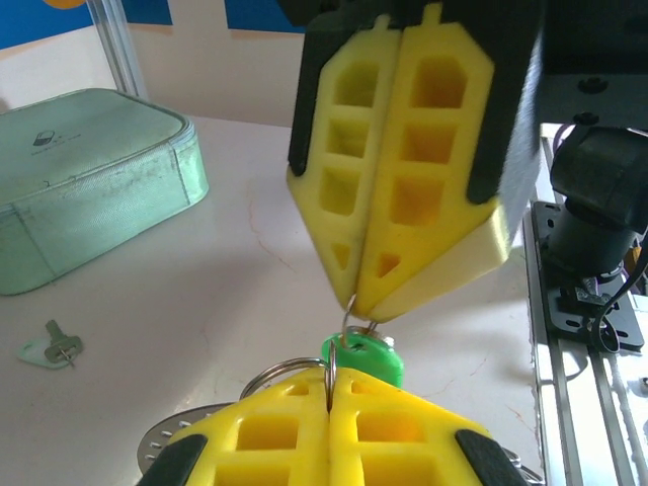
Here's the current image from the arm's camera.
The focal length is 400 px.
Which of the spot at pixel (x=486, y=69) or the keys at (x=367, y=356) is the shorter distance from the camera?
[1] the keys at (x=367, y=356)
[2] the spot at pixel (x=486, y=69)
2
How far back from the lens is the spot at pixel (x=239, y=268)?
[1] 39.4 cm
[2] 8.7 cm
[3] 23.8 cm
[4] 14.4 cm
1
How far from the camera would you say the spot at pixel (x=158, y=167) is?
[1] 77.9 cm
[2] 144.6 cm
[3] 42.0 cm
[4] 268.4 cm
3
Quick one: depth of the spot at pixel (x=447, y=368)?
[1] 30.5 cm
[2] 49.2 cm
1
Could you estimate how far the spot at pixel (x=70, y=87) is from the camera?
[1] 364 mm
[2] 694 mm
2
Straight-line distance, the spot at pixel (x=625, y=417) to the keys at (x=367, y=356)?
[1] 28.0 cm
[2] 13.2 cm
1
